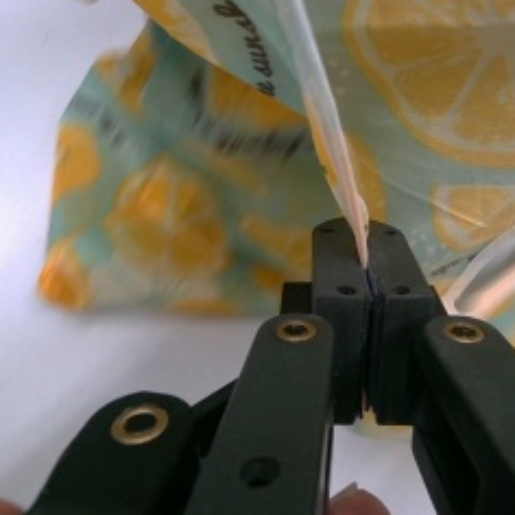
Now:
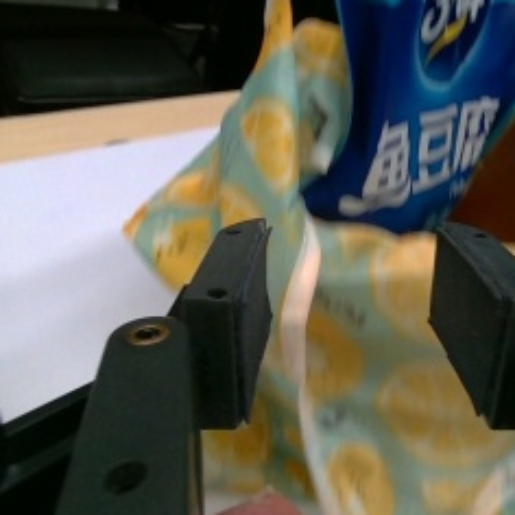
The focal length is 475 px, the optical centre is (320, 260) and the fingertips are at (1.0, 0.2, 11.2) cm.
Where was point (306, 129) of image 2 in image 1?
out of view
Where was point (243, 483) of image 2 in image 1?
[190, 301]
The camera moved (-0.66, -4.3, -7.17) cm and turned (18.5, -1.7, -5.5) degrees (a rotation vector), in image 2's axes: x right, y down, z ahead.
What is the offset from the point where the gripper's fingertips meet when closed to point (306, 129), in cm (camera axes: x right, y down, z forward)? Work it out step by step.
Same point in image 1: out of view, so can't triangulate
Depth by eye ≈ 16.4 cm
Right of the camera = (x - centre x) * depth / focal length = (306 - 320) * 16.4 / 475 = -0.5 cm
Down from the camera = (y - centre y) * depth / focal length = (129 - 260) * 16.4 / 475 = -4.5 cm
From the fingertips = (right, down, depth) - fingertips = (-0.5, -4.5, 16.4) - (1.0, 0.2, 11.2) = (-1.5, -4.7, 5.2) cm
Would closing now pinch that exact spot? no
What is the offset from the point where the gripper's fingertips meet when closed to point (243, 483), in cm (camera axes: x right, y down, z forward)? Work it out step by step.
Same point in image 1: (190, 301)
Lens distortion: small
Without the rotation = (190, 301) rotated by (-18.5, 1.7, 5.5) degrees = (184, 451)
Parallax in x = 184 - 243 = -59 px
Pixels from centre = 184 - 320 = -136 px
Depth = (focal length * move right - pixels from centre * move ahead) / parallax = (475 * (-0.66) - (-136) * (-7.17)) / (-59) = (-313.5 - 975.12) / (-59) = -1288.62 / (-59) = 21.8 cm
Right of the camera = (x - centre x) * depth / focal length = (243 - 320) * 21.8 / 475 = -3.5 cm
Down from the camera = (y - centre y) * depth / focal length = (483 - 260) * 21.8 / 475 = 10.2 cm
From the fingertips = (right, down, depth) - fingertips = (-3.5, 10.2, 21.8) - (1.0, 0.2, 11.2) = (-4.5, 10.0, 10.6) cm
Would closing now pinch that exact spot? no
